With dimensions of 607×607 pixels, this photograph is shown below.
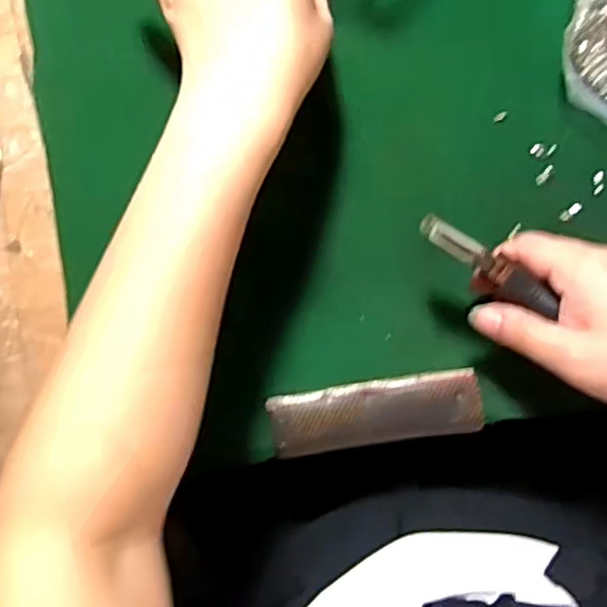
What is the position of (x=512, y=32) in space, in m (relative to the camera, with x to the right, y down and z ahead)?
(0.117, -0.153, 0.367)

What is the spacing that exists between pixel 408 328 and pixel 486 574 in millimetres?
161

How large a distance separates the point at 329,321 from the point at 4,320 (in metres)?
0.18

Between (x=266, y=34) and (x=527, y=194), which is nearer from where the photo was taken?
(x=266, y=34)

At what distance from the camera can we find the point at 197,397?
28.5 centimetres

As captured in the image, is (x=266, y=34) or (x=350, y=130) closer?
(x=266, y=34)

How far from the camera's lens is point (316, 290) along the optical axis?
0.38 metres

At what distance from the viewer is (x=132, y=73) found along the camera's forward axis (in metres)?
0.38

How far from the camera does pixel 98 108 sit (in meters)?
0.38

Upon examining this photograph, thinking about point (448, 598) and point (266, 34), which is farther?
point (448, 598)

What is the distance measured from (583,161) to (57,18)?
1.008ft

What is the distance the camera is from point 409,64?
0.37 metres

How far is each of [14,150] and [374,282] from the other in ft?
0.71

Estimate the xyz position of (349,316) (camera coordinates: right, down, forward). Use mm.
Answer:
(26, 7, 375)

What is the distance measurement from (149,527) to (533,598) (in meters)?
0.25

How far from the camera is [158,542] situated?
0.928 ft

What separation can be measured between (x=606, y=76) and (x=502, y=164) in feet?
0.24

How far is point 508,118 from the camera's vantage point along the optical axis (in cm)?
36.8

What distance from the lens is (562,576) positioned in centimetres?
40.1

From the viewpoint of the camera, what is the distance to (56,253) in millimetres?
383

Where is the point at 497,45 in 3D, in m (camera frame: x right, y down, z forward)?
(0.109, -0.145, 0.368)
